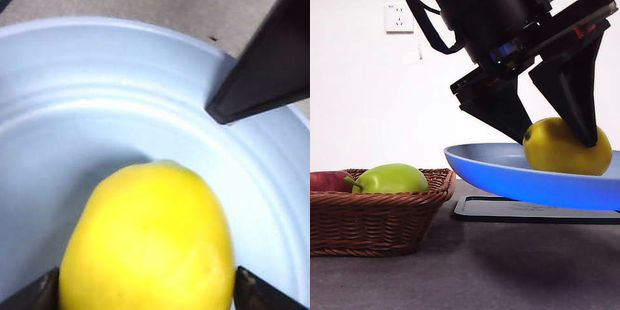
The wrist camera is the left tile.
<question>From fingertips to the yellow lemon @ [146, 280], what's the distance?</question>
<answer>My estimate: 1.3 inches.</answer>
